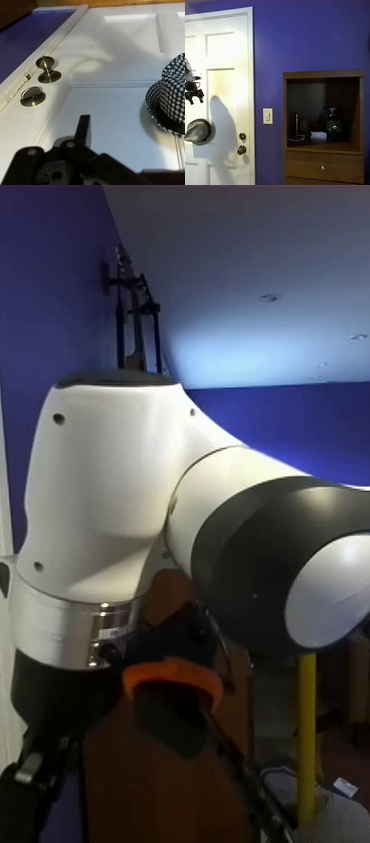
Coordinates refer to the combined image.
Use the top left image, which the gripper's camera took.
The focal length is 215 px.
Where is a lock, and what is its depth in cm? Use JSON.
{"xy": [32, 97], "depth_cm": 54.1}
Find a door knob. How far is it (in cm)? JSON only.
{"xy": [47, 69], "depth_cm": 61.6}
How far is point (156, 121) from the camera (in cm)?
41.5
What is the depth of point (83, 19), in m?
1.206
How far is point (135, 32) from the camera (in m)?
0.967
